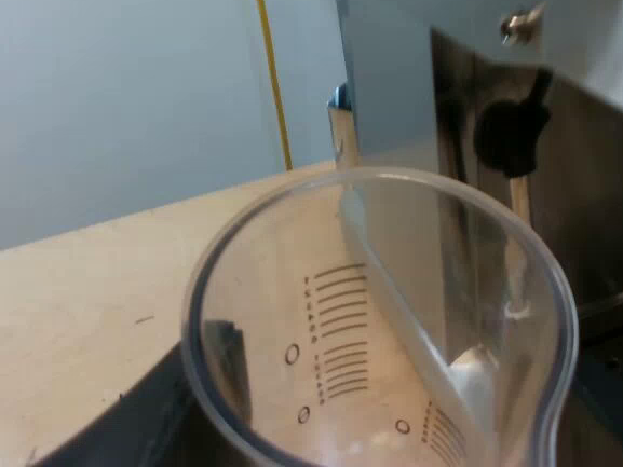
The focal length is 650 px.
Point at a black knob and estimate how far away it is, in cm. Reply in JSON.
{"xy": [514, 133], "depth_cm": 24.0}
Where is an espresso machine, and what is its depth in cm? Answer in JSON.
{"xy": [604, 165], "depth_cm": 28.9}
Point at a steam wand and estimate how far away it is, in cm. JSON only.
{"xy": [519, 203], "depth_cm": 25.5}
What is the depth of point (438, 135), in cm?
26.4
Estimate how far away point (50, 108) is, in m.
0.944
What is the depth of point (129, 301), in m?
0.474
